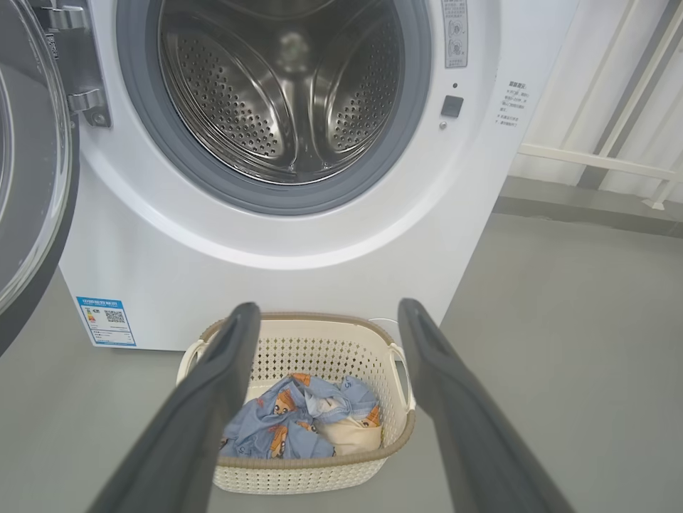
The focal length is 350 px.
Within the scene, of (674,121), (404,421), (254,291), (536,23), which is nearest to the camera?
(536,23)

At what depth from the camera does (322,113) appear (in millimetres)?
429

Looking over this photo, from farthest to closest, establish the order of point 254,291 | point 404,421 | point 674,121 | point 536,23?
1. point 674,121
2. point 254,291
3. point 404,421
4. point 536,23

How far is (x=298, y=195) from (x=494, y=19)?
28.4 centimetres

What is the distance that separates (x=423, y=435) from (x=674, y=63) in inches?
57.83

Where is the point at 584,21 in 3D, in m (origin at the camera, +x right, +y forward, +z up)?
(0.757, 1.049, 0.732)

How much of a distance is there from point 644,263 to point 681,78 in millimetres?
654

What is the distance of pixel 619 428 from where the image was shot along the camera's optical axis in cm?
60.7

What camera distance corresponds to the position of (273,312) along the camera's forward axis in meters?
0.54

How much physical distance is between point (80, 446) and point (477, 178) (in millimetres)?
624

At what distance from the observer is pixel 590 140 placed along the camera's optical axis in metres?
1.29

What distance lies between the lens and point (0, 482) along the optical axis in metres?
0.40

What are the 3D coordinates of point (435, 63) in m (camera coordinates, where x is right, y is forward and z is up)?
(0.102, 0.372, 0.207)

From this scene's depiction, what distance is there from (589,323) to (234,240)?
839mm

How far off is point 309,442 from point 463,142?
1.347ft

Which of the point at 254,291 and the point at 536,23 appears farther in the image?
the point at 254,291

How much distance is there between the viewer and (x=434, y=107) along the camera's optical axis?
0.40 metres

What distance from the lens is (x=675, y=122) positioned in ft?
3.90

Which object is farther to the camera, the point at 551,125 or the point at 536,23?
the point at 551,125

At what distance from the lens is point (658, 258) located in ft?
3.84

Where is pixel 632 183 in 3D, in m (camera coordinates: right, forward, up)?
(1.190, 1.410, 0.298)

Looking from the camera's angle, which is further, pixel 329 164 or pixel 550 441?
pixel 550 441

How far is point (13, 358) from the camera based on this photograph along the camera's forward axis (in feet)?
1.76
